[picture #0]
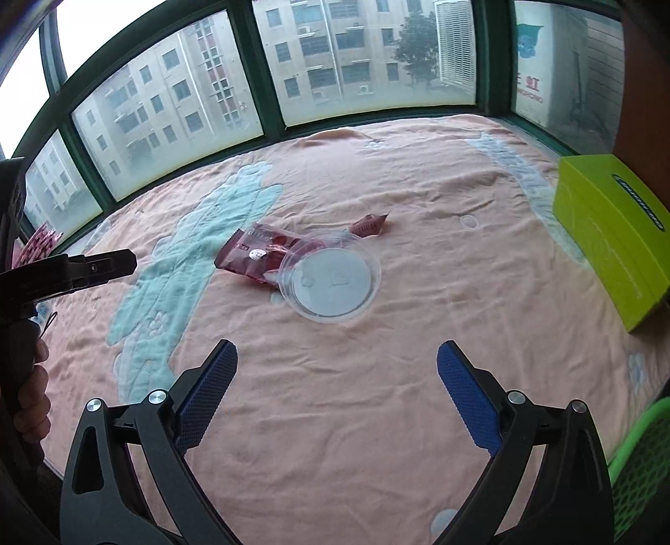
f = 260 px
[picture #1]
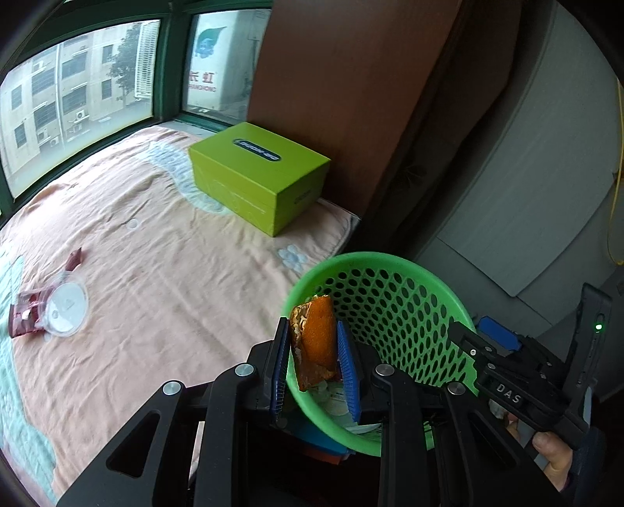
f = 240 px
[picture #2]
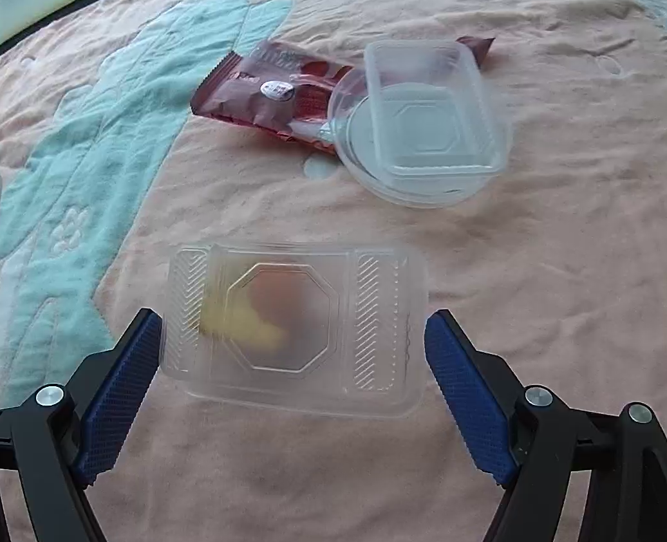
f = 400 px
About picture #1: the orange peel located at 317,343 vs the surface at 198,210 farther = surface at 198,210
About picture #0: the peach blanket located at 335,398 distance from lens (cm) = 18.0
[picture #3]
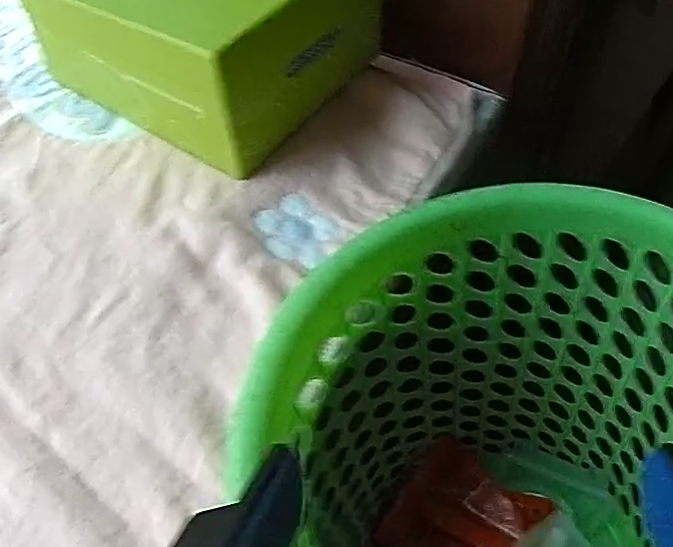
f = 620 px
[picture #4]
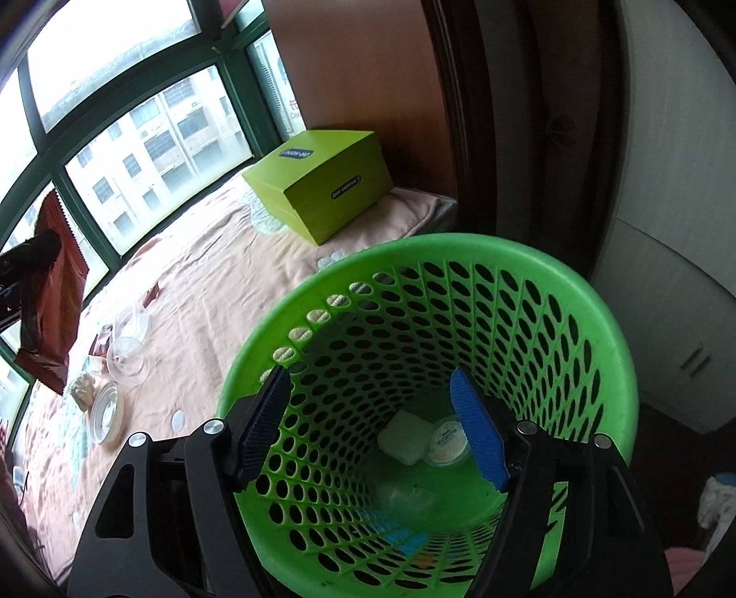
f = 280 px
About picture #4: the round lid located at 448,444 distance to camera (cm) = 30.3
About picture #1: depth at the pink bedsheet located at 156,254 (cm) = 29.7
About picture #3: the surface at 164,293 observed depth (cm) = 28.9
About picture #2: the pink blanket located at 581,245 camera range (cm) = 16.1
